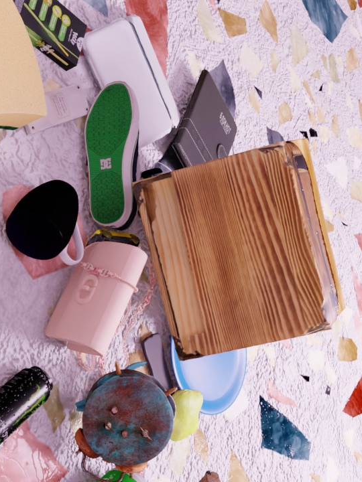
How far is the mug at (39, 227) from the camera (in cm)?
85.2
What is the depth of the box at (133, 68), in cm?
104.7
